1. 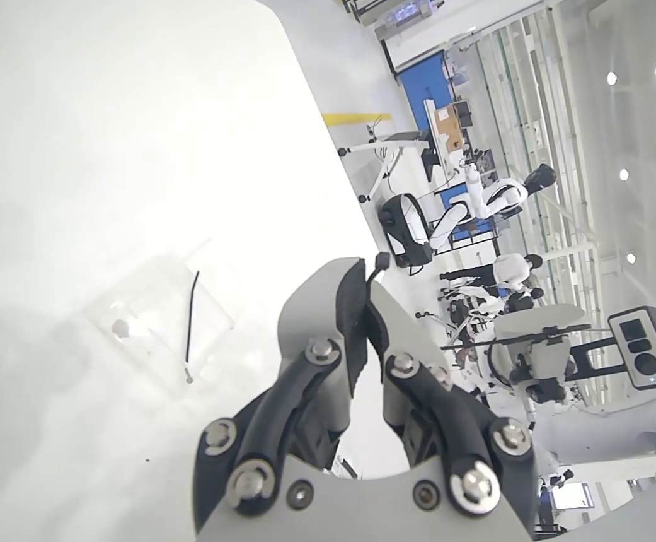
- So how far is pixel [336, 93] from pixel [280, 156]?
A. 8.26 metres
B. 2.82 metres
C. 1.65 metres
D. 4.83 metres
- B.
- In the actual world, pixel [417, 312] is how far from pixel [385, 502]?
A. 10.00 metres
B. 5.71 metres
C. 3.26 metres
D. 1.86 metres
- C.
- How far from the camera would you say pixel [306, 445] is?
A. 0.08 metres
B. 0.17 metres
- A.
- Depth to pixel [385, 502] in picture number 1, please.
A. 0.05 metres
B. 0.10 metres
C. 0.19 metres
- A.
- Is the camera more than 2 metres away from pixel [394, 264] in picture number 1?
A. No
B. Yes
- B.
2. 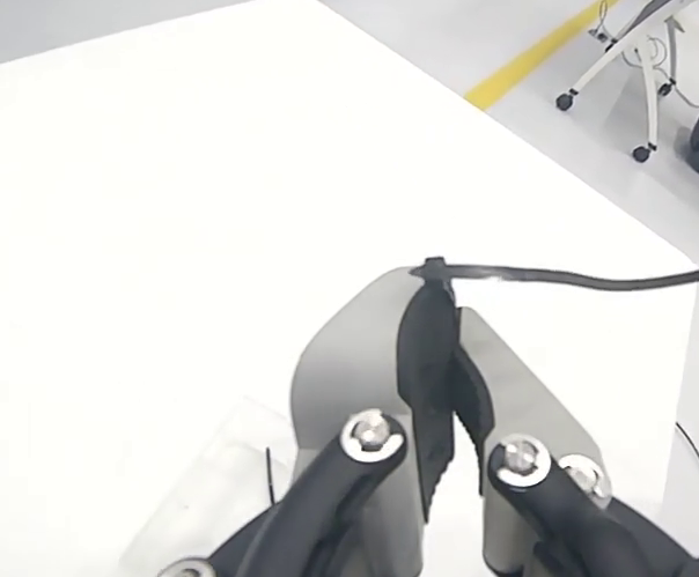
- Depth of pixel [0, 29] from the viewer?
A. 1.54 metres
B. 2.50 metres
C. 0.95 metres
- A.
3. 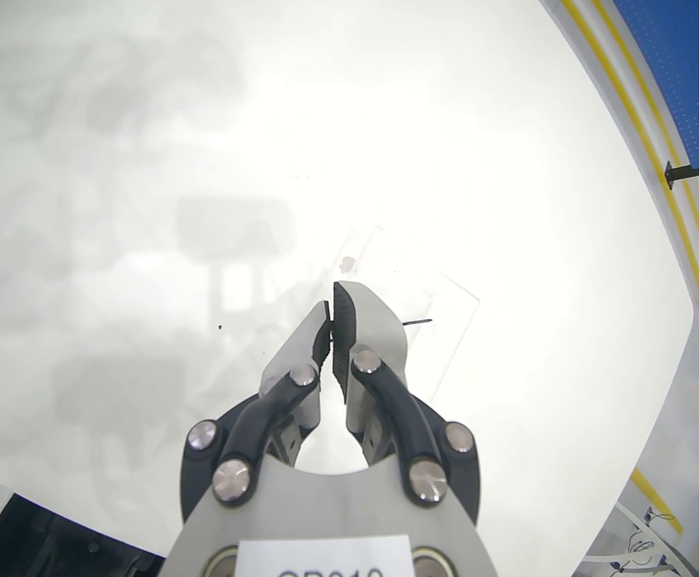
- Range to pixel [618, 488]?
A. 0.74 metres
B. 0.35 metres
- B.
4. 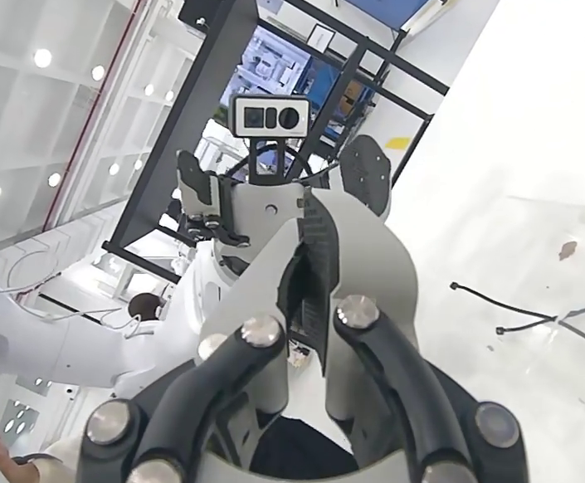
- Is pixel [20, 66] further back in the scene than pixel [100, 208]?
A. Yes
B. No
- B.
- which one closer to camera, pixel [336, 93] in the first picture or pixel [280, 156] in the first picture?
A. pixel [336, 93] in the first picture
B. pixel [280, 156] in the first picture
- B.
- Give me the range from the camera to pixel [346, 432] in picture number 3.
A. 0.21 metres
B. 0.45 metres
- A.
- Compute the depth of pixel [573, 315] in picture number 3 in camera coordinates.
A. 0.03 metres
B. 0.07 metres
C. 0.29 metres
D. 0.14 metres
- C.
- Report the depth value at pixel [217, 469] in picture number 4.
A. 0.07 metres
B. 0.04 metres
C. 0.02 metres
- A.
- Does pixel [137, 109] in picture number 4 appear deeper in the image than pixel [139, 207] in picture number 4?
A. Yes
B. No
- A.
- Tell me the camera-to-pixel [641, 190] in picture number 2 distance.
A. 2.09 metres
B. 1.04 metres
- A.
